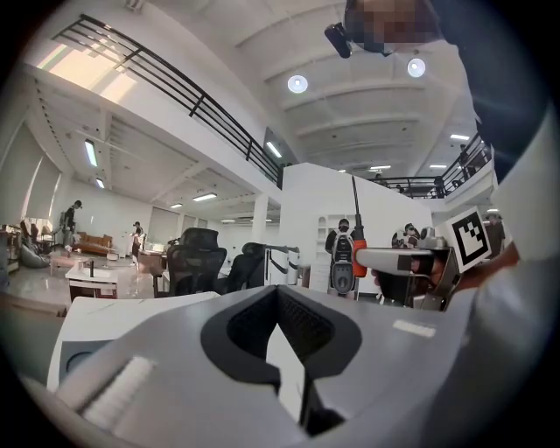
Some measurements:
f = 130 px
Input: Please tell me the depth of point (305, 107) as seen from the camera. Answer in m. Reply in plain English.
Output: 4.07 meters, roughly.
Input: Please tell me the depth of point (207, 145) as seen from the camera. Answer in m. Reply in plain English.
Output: 1.85 meters, roughly.
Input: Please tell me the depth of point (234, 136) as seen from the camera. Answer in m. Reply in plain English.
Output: 2.66 meters, roughly.
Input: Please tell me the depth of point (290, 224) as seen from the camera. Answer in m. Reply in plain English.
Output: 3.68 meters, roughly.
